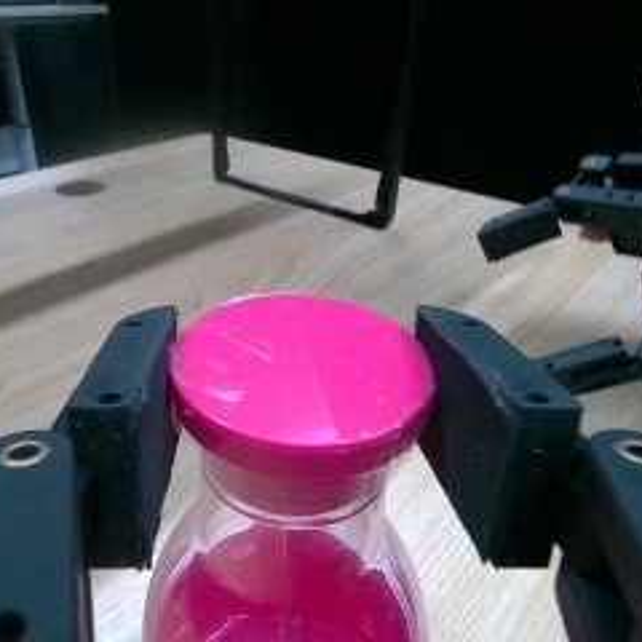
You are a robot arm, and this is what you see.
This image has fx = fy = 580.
- would the pink lid be more than 7.4 centimetres across
Options: Yes | No
- No
- Depth to the pink lid, please.
Options: 17.0 centimetres | 7.8 centimetres
- 7.8 centimetres
